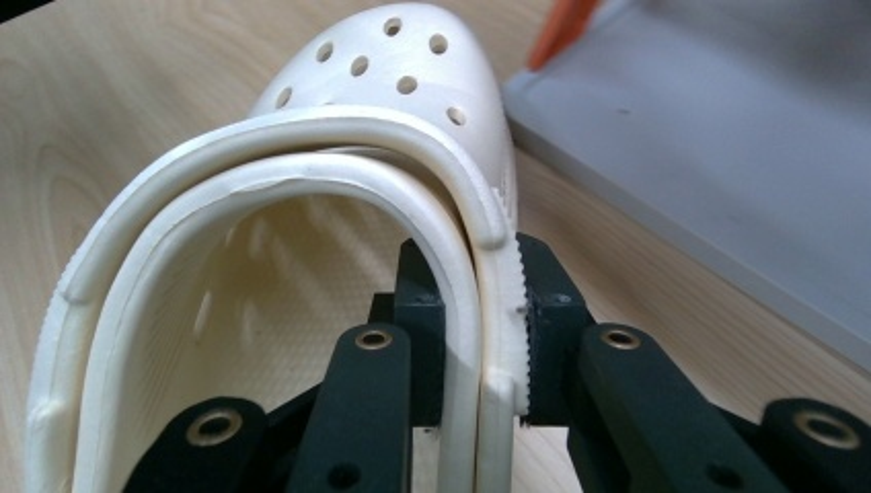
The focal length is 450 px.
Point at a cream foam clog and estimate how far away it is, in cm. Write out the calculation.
Pixel: (198, 243)
Opposite edges: (81, 247), (516, 247)
Span in pixels = 516 - 81 = 435 px
Real span: about 7.8 cm
Distance = focal length * real span / span in pixels = 450 * 7.8 / 435 = 8.1 cm
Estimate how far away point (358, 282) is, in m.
0.156
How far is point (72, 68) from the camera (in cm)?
27.0
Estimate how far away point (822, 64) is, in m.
0.204
